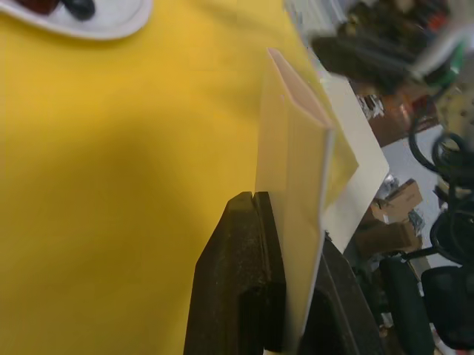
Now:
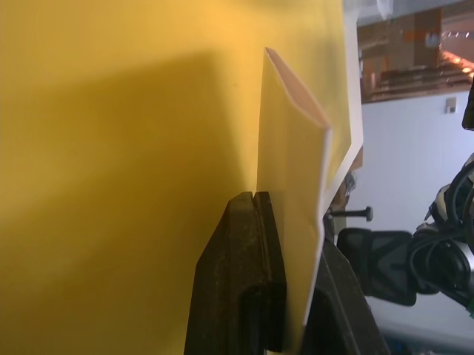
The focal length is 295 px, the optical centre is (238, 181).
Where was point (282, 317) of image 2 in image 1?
on the gripper
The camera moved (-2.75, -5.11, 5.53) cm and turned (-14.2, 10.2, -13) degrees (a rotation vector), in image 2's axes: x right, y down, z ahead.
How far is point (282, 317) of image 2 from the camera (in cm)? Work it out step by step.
Same point in image 1: it moves with the camera, so can't triangulate
Depth ≈ 6.0 cm
